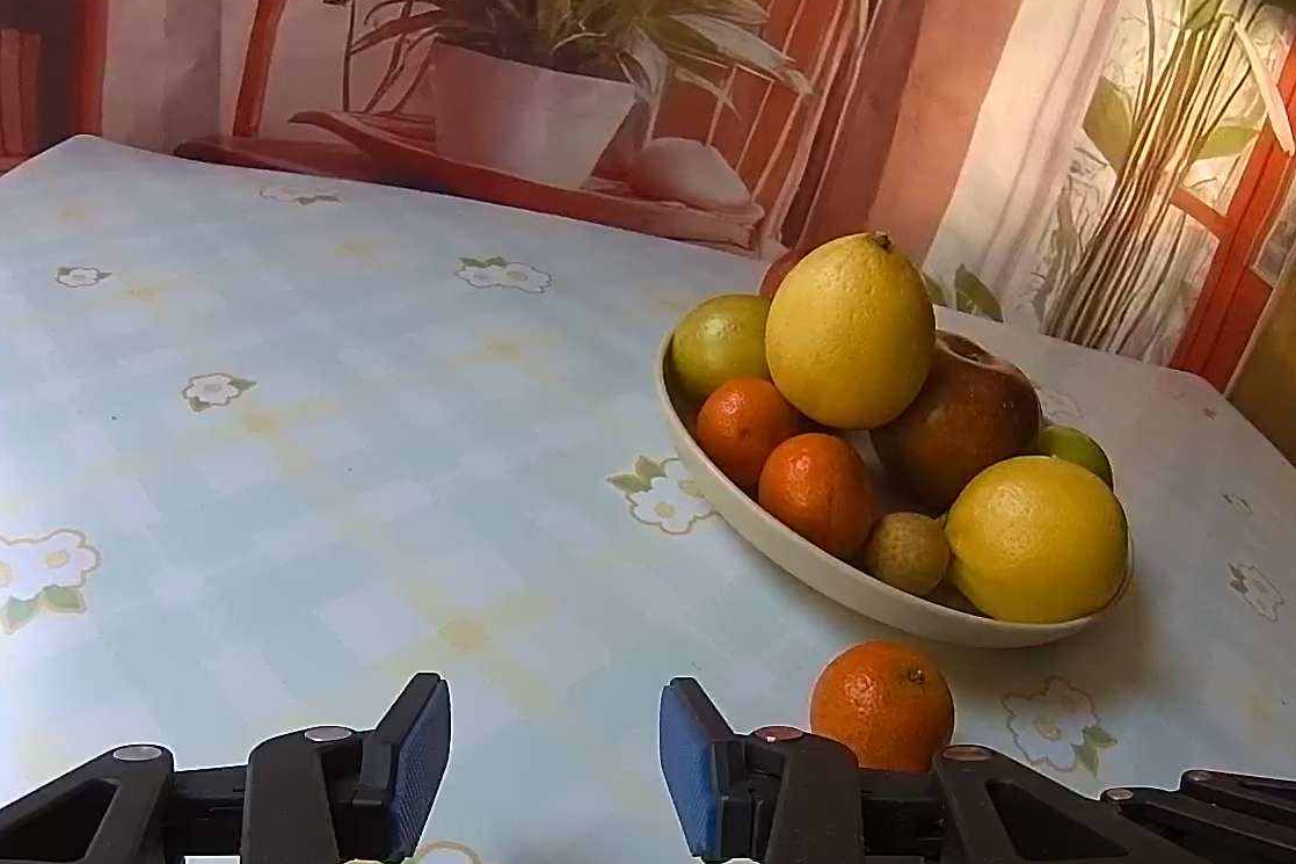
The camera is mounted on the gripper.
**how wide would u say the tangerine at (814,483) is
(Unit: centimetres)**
The tangerine at (814,483): about 3.9 centimetres.

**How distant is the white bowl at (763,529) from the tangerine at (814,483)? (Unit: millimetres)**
Around 23 millimetres.

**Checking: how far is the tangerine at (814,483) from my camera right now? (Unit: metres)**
Somewhere near 0.253 metres.

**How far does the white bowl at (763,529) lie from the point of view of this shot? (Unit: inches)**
Depth: 9.7 inches.

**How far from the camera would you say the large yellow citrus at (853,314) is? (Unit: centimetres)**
Its depth is about 24.8 centimetres.

